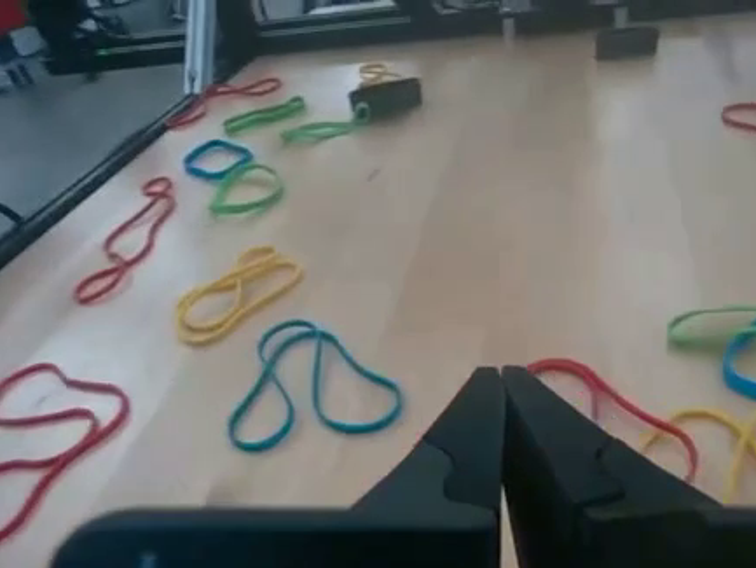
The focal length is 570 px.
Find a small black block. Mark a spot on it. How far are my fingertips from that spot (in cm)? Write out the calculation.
Where the fingertips would meet: pixel (496, 408), depth ~ 10.9 cm
Small black block: pixel (620, 42), depth ~ 50.2 cm
Ahead = object depth - fingertip depth = 50.2 - 10.9 = 39.3 cm
Right of the fingertips ~ 14.9 cm
Down from the fingertips ~ -25.7 cm
Straight-line distance = sqrt(ahead**2 + right**2 + down**2) = sqrt(39.3**2 + 14.9**2 + (-25.7)**2) = 49.3 cm
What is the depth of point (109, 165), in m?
0.47
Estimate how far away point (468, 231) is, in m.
0.32
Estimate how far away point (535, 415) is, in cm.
8.9
